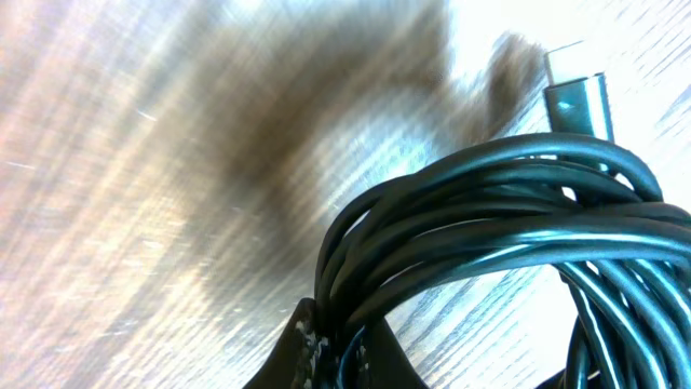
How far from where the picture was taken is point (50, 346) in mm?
154

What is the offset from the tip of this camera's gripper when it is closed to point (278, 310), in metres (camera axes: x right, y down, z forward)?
(-0.028, 0.016, 0.055)

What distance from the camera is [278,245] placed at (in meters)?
0.136

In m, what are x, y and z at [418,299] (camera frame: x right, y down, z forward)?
(0.031, 0.045, 0.150)

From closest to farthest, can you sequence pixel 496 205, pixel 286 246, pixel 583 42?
1. pixel 496 205
2. pixel 583 42
3. pixel 286 246

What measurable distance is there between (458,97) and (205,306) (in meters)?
0.128

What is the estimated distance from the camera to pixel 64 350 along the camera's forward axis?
156mm

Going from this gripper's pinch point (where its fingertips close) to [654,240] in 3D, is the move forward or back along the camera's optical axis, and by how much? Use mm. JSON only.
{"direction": "back", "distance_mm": 25}

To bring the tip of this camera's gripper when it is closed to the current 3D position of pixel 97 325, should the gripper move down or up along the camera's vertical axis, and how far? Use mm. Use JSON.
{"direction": "down", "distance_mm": 23}

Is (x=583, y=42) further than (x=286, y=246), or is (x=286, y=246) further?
(x=286, y=246)

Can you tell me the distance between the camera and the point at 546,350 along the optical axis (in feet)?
0.552

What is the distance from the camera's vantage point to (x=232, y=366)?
0.164 metres

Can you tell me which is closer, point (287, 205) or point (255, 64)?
point (255, 64)

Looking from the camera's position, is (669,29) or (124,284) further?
(124,284)

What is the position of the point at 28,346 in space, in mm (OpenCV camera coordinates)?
(-140, 67, 154)

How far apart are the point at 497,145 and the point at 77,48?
0.121 metres

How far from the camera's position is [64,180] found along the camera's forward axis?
0.396ft

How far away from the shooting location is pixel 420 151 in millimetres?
121

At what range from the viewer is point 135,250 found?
13.4cm

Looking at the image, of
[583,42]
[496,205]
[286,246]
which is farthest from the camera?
[286,246]

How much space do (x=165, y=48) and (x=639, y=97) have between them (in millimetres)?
152

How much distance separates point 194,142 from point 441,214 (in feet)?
0.273

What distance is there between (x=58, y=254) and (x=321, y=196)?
10.4cm

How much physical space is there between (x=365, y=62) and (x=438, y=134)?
0.113 feet

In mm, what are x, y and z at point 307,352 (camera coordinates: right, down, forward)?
(-7, 30, 66)

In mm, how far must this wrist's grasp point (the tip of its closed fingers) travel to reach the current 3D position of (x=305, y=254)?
46

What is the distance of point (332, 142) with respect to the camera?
11.8 centimetres
